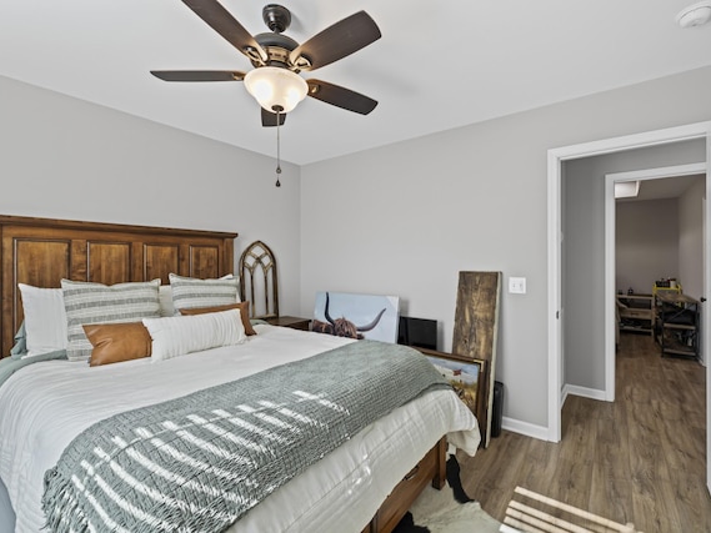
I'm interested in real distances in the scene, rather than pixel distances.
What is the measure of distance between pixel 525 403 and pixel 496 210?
1551 mm

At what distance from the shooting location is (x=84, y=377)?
1.74 meters

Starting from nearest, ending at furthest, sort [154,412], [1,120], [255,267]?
[154,412], [1,120], [255,267]

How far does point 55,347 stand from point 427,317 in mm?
2652

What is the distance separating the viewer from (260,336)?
8.63 feet

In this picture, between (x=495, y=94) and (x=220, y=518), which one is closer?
(x=220, y=518)

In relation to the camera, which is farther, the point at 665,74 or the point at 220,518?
the point at 665,74

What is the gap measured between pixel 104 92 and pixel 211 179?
102 cm

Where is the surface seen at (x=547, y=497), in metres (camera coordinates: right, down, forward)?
(1.10, 1.32, 1.97)

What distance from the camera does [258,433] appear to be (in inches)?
45.8

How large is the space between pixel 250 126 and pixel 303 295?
1.96 m

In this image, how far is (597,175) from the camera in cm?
335

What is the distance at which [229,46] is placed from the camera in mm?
1966

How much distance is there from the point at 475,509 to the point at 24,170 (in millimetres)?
3423

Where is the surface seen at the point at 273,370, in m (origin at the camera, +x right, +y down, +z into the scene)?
(-0.40, 0.51, 1.78)

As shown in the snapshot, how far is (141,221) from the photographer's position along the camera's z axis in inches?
116

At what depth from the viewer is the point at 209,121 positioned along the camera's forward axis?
9.83 ft

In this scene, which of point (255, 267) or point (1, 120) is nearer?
point (1, 120)

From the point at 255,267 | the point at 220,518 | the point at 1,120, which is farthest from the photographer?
the point at 255,267

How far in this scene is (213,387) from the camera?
1546 mm

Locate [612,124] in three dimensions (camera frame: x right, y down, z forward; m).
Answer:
(1.76, -0.97, 2.34)

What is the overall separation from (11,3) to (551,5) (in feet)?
8.06

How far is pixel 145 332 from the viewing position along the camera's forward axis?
214 cm
